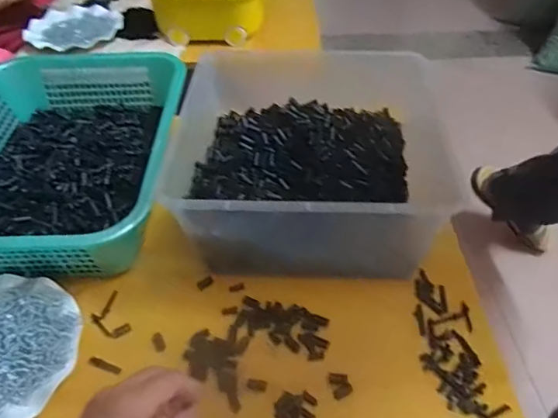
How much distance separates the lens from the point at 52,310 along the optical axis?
1.696 feet

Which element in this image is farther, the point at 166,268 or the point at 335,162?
the point at 335,162

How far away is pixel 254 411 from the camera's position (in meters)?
0.460

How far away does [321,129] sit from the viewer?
2.181 ft

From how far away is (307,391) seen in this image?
473 millimetres

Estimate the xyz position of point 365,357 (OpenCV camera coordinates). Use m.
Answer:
(0.087, 0.149, 0.495)

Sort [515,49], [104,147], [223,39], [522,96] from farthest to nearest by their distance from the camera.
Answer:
[515,49]
[522,96]
[223,39]
[104,147]

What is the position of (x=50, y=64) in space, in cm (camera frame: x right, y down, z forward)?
(-35.7, -22.6, 76.4)

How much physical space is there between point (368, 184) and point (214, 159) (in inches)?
7.79

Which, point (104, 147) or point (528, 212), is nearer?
point (104, 147)

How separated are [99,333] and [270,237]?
0.208 metres

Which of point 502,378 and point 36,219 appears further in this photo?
point 36,219

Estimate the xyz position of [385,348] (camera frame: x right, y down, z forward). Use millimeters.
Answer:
(108, 142, 502)

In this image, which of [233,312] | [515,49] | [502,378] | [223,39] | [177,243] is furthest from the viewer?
[515,49]

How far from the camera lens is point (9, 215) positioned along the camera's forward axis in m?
0.579

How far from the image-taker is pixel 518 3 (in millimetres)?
2081

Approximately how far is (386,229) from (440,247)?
69 mm

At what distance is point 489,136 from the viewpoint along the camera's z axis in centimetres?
145.8

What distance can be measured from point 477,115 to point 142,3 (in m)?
1.025

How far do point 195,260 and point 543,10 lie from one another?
6.563 feet

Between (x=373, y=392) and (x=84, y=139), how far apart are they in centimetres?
49.5

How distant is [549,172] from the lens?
94.3 centimetres

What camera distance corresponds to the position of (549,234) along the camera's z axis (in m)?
1.238
